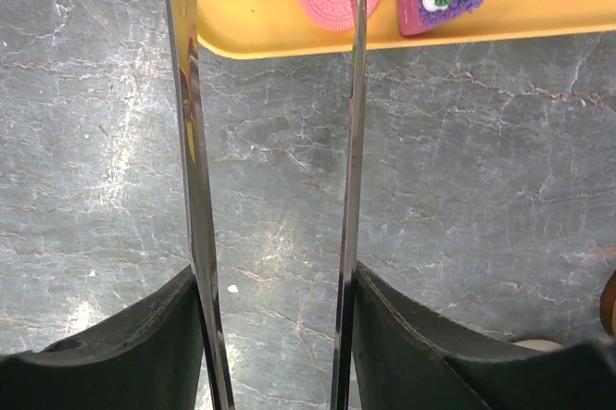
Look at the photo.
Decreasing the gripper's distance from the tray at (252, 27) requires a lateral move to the left.
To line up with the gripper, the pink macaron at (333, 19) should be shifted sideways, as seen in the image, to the left.
